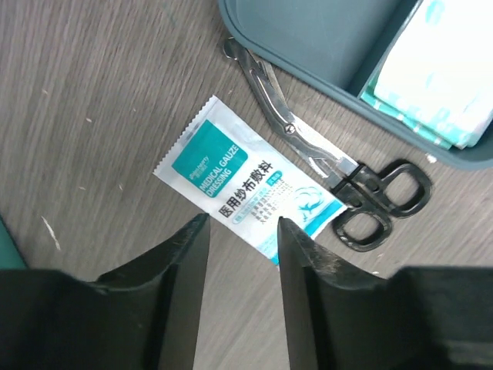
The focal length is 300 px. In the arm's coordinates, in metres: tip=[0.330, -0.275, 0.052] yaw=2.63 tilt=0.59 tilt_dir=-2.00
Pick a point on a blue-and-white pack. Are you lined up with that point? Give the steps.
Blue-and-white pack: at (226, 169)
Spot straight below the gripper: (245, 198)
Offset right in the image: about -0.011 m
Offset up in the image: about 0.017 m
Image right, in the arm's axes = (cos(yaw), sin(yaw)) = (cos(2.63), sin(2.63)) = (-0.872, 0.490)
Image up, in the arm's axes = (-sin(yaw), cos(yaw)) = (-0.490, -0.872)
Move = offset right * image right + offset up * image up = -0.011 * (-0.872, 0.490) + 0.017 * (-0.490, -0.872) = (0.001, -0.020) m
New position = tip + move = (0.330, -0.275) + (0.001, -0.020) = (0.331, -0.295) m
Distance to move = sqrt(0.001^2 + (-0.020)^2) = 0.02002 m
Lined up (within 0.02 m)? 0.02002 >= 0.02, so no
